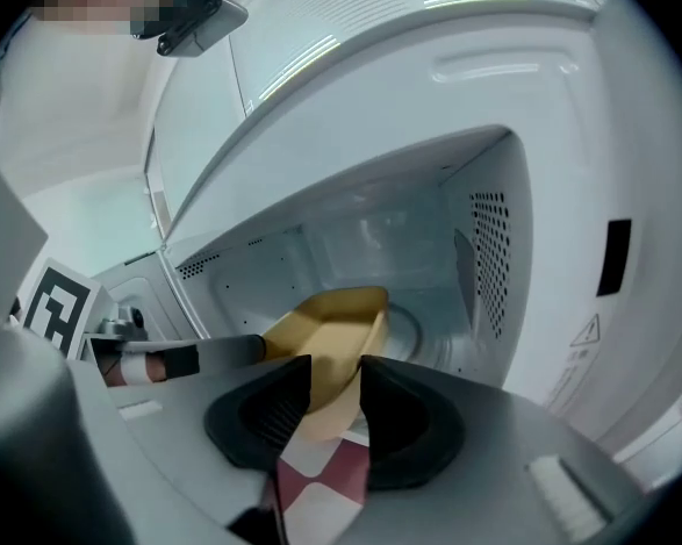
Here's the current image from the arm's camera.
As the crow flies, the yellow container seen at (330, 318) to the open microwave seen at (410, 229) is eight inches.
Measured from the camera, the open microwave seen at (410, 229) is eleven inches away.
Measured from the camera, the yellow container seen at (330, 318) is eight inches away.
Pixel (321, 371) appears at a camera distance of six inches.
